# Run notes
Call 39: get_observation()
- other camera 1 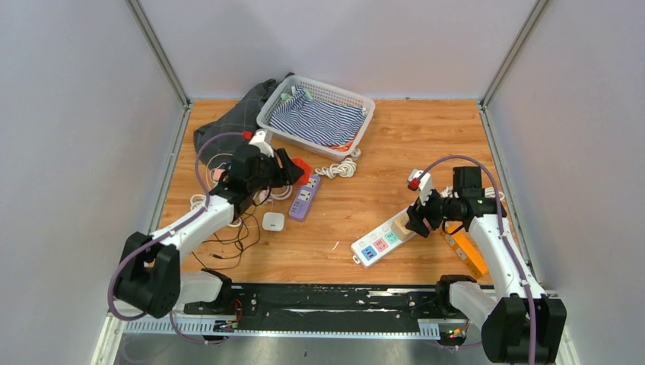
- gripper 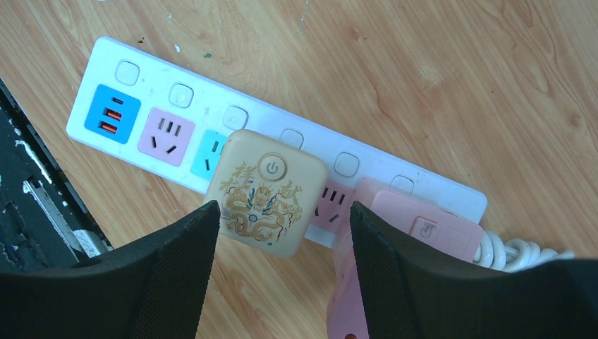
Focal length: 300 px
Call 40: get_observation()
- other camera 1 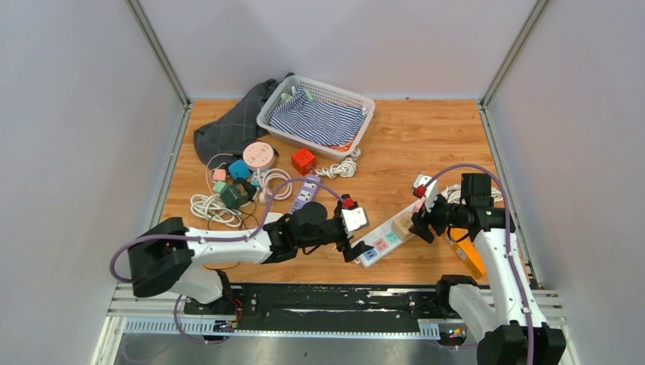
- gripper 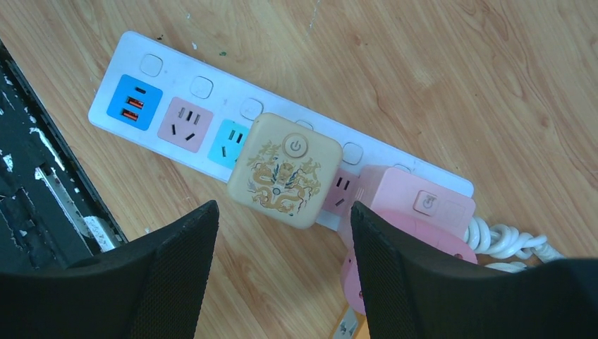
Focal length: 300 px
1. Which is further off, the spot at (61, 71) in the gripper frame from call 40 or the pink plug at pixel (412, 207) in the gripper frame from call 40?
spot at (61, 71) in the gripper frame from call 40
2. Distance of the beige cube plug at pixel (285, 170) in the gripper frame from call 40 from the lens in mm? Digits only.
174
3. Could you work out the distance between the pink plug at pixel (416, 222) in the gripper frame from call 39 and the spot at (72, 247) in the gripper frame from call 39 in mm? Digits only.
275
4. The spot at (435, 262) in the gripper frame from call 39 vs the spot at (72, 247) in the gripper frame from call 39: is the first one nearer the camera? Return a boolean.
true
